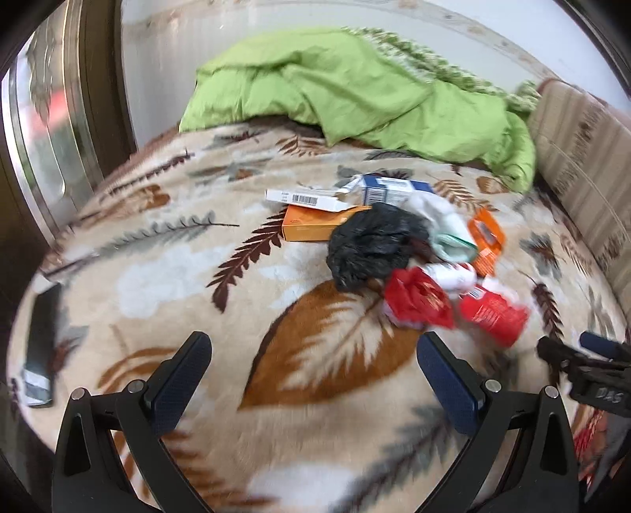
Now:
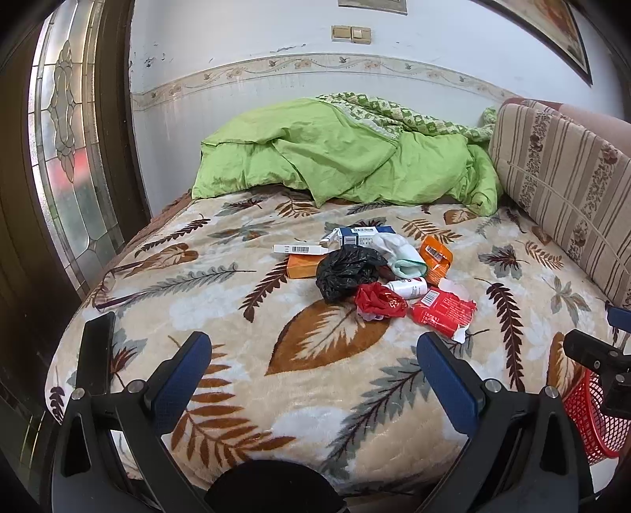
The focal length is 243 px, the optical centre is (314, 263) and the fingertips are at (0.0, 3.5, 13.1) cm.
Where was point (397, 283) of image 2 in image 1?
[439, 268]
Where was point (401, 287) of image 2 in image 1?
[444, 276]
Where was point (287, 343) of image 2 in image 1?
[274, 357]
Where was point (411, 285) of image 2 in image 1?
[457, 274]
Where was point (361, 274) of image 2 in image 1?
[396, 252]
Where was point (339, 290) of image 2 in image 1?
[363, 278]
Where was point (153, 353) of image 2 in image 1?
[93, 350]
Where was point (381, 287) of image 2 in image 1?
[422, 276]
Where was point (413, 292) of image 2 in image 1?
[458, 286]
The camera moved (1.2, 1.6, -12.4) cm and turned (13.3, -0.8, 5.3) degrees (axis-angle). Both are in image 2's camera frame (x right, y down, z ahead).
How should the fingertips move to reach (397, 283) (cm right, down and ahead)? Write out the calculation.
Same point in image 1: (439, 268)
Lens distortion: too large to triangulate
Depth by eye ≈ 33.9 cm
Right of the camera ≈ 12.1 cm
Down from the camera ≈ 2.9 cm
Offset = (right, down, depth) − fingertips = (12.1, 2.9, 33.9) − (0.0, 3.5, 13.1) = (12.1, -0.6, 20.8) cm
Between the fingers? no
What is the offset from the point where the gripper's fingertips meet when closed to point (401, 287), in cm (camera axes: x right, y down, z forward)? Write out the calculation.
Same point in image 1: (444, 276)
Lens distortion: too large to triangulate
Depth by eye ≈ 33.5 cm
Right of the camera ≈ 12.6 cm
Down from the camera ≈ 3.6 cm
Offset = (right, down, depth) − fingertips = (12.6, 3.6, 33.5) − (0.0, 3.5, 13.1) = (12.6, 0.1, 20.4) cm
Between the fingers? no
